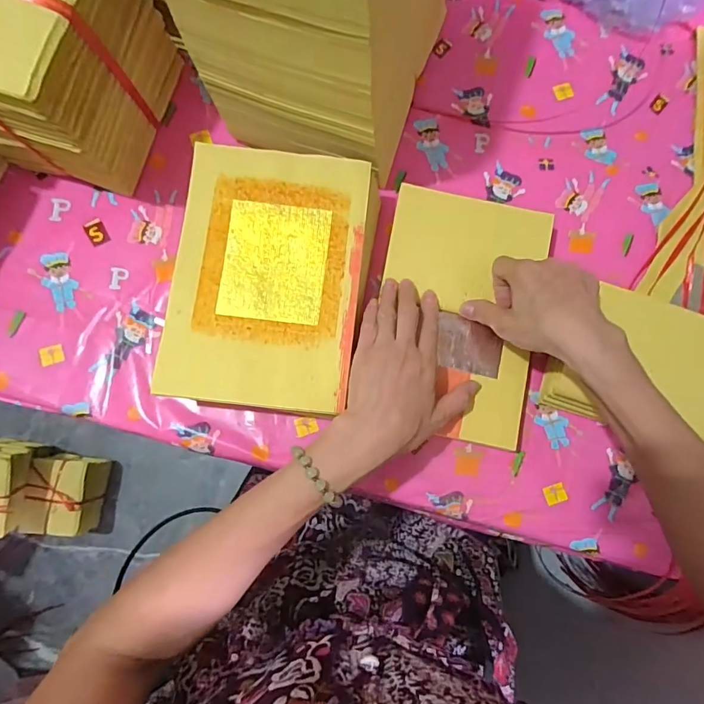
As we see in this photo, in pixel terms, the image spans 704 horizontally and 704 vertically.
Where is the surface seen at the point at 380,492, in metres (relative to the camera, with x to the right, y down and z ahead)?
(0.028, 0.133, 0.425)

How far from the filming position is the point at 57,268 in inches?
18.53

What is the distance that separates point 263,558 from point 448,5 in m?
0.598

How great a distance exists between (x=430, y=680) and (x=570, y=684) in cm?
82.3

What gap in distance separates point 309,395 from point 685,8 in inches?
23.82

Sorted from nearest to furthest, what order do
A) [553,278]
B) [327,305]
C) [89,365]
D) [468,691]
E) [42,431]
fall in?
[468,691], [553,278], [327,305], [89,365], [42,431]

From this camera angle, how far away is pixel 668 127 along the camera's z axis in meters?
0.494

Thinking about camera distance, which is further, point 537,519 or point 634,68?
point 634,68

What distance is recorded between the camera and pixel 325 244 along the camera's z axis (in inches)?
16.59

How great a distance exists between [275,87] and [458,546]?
52.9cm

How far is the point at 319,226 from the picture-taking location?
42.4 cm

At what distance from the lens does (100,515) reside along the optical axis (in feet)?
3.771

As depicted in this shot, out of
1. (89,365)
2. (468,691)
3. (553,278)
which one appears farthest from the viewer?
(89,365)

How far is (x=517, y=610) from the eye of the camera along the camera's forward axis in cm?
98.7

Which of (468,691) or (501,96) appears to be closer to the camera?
(468,691)

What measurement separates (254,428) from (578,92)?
506 mm

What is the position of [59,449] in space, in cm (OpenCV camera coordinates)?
(-71.9, 24.4, 118.6)

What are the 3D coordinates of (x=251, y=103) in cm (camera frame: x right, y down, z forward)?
(-8.9, -22.5, 43.4)

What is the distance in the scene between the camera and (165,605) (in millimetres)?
301

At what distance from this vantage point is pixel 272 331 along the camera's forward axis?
406mm

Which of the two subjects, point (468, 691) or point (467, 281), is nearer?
point (468, 691)

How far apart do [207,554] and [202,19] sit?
0.392 m

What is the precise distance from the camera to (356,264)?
1.367 ft
